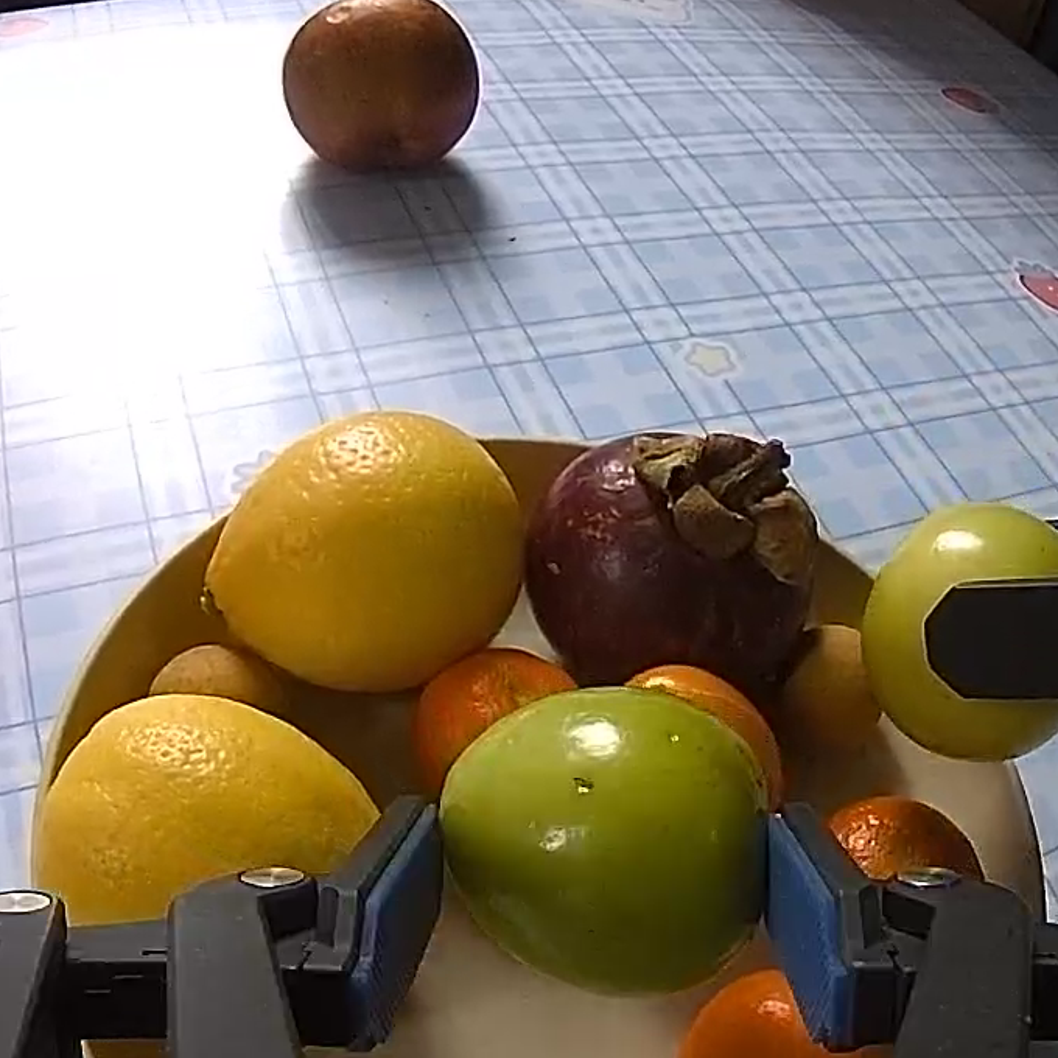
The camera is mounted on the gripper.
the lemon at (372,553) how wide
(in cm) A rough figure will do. About 6cm.
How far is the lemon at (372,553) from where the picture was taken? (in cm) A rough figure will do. 22cm, roughly.
